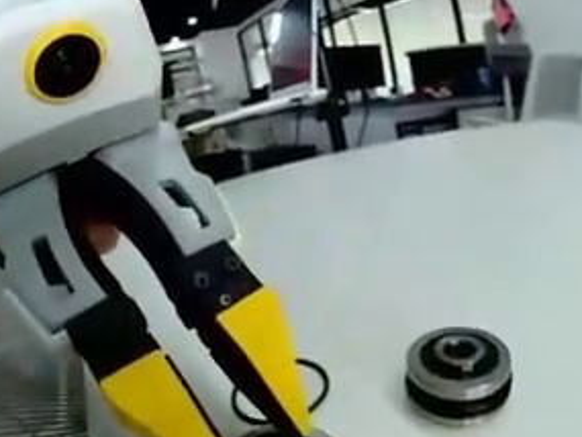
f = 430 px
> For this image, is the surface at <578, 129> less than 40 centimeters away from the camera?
No
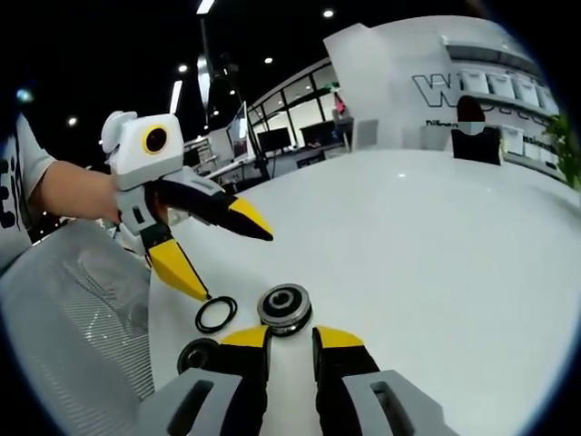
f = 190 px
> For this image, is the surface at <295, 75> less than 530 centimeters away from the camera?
Yes
